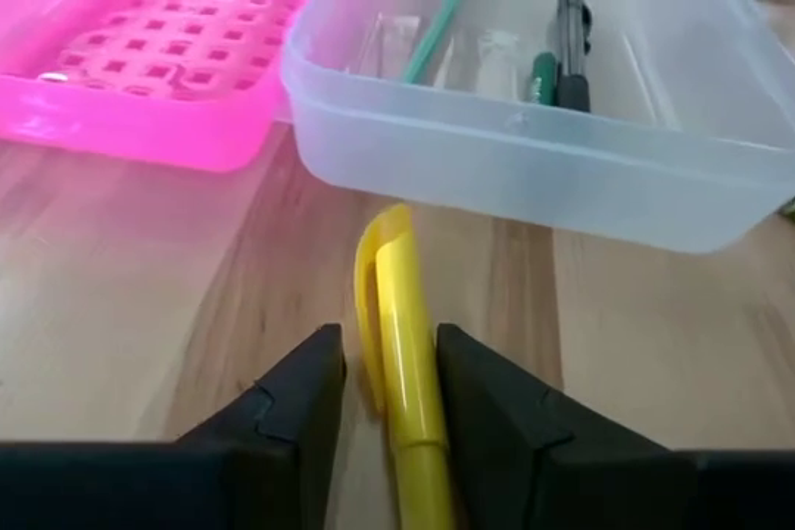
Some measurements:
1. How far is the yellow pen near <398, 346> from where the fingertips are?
0.6 in from the fingertips.
